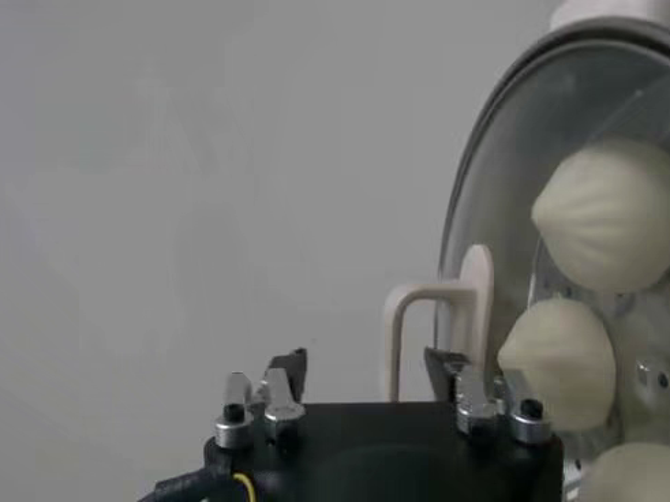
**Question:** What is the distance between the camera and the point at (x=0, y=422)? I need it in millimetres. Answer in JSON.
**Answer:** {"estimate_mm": 562}

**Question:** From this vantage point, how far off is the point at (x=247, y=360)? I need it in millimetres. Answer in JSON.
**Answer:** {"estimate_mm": 558}

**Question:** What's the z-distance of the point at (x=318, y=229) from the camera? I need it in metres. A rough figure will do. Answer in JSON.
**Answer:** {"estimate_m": 0.55}

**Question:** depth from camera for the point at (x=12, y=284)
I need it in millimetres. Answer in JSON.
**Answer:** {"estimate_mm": 557}

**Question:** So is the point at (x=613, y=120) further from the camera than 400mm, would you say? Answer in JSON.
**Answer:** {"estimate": false}

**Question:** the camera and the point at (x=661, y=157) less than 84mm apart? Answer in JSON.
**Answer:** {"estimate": false}

